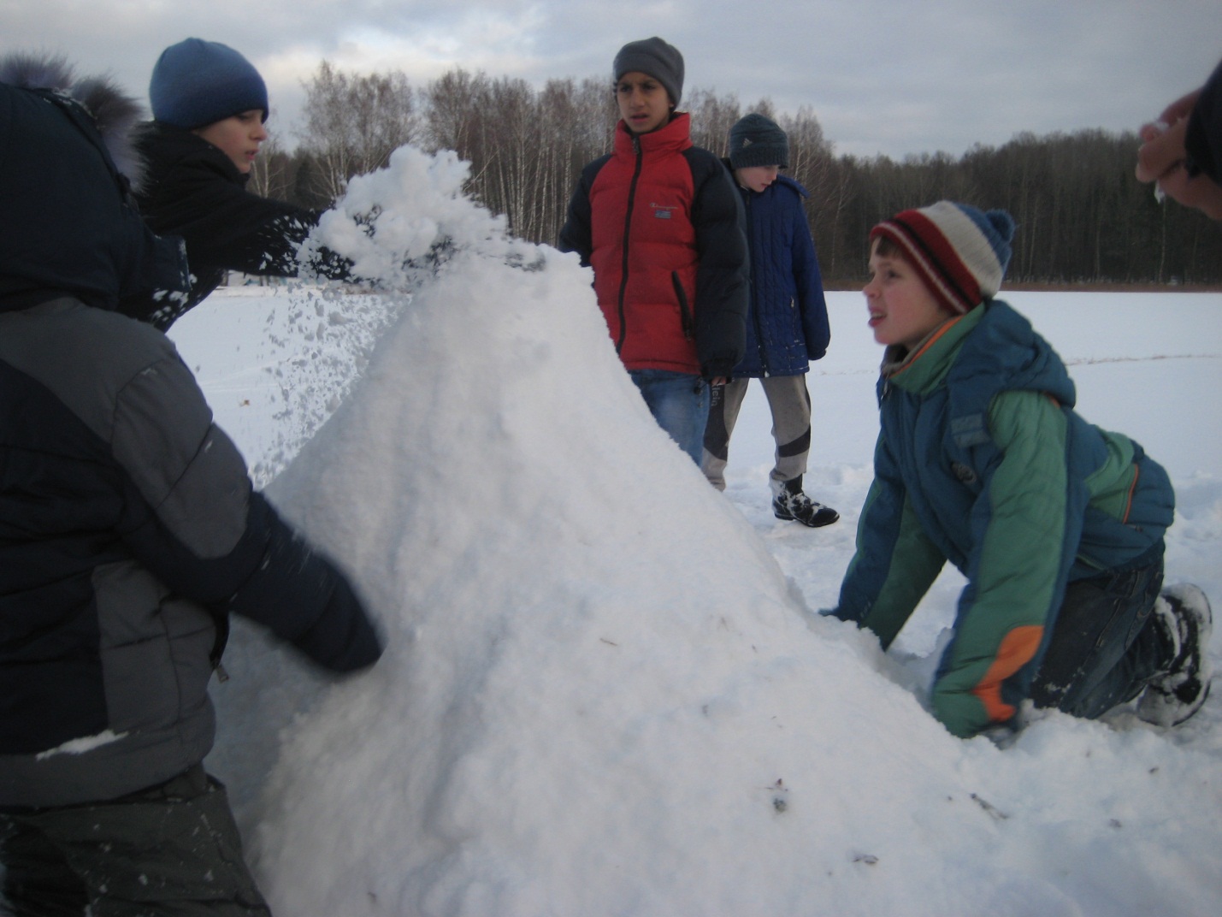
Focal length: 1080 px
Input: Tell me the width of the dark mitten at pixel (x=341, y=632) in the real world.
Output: 0.4 ft
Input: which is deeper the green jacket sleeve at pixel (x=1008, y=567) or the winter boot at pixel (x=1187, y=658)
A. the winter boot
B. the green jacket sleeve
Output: A.
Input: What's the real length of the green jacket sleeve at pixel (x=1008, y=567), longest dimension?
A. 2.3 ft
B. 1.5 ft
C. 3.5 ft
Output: B.
